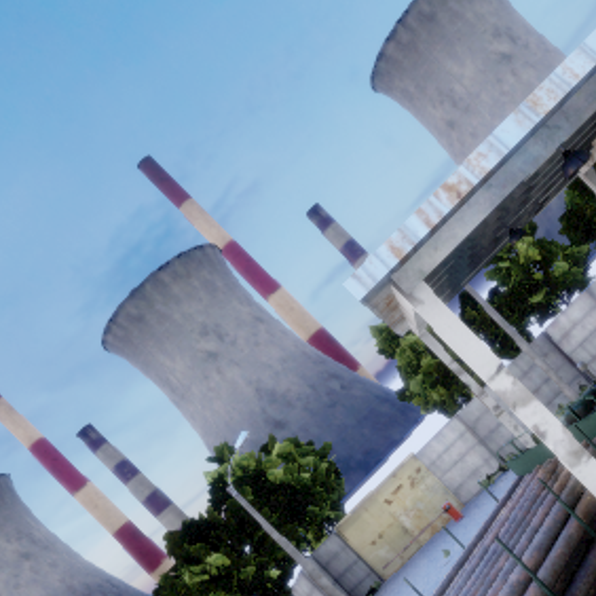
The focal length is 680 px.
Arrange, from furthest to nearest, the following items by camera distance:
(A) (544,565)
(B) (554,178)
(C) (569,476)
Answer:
(B) (554,178) → (C) (569,476) → (A) (544,565)

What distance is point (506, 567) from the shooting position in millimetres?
10289

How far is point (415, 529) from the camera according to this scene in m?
33.1

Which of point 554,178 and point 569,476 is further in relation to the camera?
point 554,178

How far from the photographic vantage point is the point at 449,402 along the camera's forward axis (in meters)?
40.8

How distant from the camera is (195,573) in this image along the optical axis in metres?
28.4

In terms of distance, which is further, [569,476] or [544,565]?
[569,476]

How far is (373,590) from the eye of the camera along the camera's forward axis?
3299 cm

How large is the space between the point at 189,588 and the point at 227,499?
467 cm

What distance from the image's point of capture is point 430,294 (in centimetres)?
804

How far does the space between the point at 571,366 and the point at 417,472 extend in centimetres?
950

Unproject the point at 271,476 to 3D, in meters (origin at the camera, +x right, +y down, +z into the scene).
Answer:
(-1.40, 10.64, 39.25)

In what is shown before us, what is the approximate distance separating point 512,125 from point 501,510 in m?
8.63

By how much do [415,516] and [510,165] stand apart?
28679 mm

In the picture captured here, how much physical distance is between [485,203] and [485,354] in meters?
1.73

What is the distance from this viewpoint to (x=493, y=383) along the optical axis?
7800 mm

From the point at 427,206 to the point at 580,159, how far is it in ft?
14.8

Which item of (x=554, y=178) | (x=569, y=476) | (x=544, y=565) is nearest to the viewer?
(x=544, y=565)

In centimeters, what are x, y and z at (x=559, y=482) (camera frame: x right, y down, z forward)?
(480, 338, 1148)

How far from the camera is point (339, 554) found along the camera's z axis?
3371cm

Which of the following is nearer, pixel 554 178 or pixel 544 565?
pixel 544 565

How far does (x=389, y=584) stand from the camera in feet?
105

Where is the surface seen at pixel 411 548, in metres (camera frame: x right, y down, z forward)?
(5.90, 13.04, 33.08)
